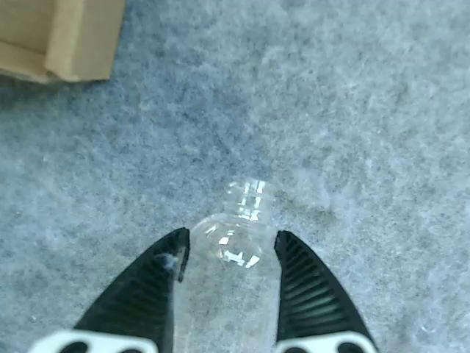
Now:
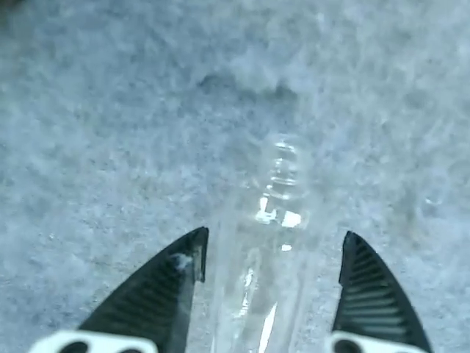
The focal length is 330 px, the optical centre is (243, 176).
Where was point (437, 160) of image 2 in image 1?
[433, 293]
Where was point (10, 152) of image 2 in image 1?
[26, 221]
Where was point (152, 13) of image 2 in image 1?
[225, 127]
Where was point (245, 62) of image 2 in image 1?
[295, 184]
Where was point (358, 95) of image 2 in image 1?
[382, 229]
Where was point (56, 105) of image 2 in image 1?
[99, 185]
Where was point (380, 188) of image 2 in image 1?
[383, 310]
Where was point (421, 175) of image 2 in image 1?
[418, 303]
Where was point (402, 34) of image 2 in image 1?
[425, 189]
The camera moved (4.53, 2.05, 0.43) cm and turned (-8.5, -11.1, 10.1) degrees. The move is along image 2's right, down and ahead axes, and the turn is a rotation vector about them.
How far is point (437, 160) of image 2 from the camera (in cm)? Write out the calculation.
Match in image 1: (433, 293)
Lens distortion: small
Corrected for the turn = (433, 293) rotated by (8.5, 11.1, -10.1) degrees = (537, 209)
Parallax in x = 537 - 437 = 100 px
Pixels from centre = 537 - 243 = 294 px
Depth = (focal length * move right - pixels from centre * move ahead) / parallax = (330 * 4.53 - 294 * 0.43) / 100 = (1494.9 - 126.42) / 100 = 1368.48 / 100 = 13.7 cm
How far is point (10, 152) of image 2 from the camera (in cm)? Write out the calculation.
Match in image 1: (26, 221)
Lens distortion: small
Corrected for the turn = (26, 221) rotated by (8.5, 11.1, -10.1) degrees = (116, 198)
Parallax in x = 116 - 10 = 106 px
Pixels from centre = 116 - 243 = -127 px
Depth = (focal length * move right - pixels from centre * move ahead) / parallax = (330 * 4.53 - (-127) * 0.43) / 106 = (1494.9 - (-54.61)) / 106 = 1549.51 / 106 = 14.6 cm
